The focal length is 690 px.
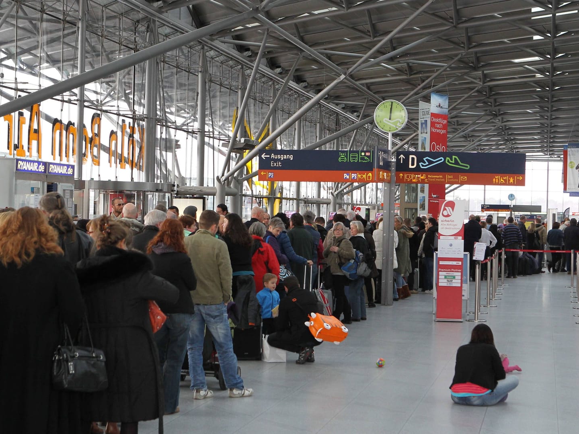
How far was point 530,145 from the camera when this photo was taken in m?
57.3

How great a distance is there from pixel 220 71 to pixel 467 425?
20.4 m

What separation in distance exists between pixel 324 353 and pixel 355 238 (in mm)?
3175

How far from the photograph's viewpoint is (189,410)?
5501mm

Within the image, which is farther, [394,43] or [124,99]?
[394,43]

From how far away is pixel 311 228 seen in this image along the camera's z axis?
10.2 m

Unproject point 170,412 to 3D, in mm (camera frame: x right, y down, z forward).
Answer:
(-918, 1511, 5324)

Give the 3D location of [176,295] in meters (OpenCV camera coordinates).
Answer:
(-0.67, 0.46, 4.08)

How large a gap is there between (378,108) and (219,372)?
33.8 feet

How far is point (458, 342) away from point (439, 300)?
1.96 metres

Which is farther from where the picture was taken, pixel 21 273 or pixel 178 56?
pixel 178 56

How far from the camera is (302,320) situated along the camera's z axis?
7339 mm

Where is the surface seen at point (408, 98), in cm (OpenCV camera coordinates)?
(519, -519, 2993)

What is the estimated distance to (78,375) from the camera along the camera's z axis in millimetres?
3604

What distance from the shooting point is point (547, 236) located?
23062 millimetres

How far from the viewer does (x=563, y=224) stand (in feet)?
92.4

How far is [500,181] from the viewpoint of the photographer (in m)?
14.2

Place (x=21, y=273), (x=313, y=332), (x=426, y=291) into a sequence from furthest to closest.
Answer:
(x=426, y=291) → (x=313, y=332) → (x=21, y=273)

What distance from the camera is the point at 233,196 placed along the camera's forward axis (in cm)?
2424

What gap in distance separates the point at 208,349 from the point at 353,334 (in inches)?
133

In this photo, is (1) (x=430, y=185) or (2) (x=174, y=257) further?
(1) (x=430, y=185)

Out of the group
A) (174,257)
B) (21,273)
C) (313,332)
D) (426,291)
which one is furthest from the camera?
(426,291)

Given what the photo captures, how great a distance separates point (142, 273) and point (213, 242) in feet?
5.52
